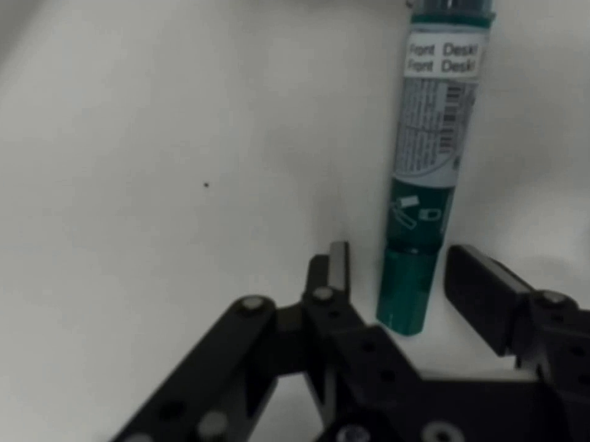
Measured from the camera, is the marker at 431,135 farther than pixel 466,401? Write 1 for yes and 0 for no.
1
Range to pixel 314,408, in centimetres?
19.9 centimetres
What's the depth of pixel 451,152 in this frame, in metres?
0.139 metres
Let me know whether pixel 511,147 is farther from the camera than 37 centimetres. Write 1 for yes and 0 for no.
0
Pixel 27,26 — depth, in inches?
6.1 inches
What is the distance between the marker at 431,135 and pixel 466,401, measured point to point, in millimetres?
80 millimetres
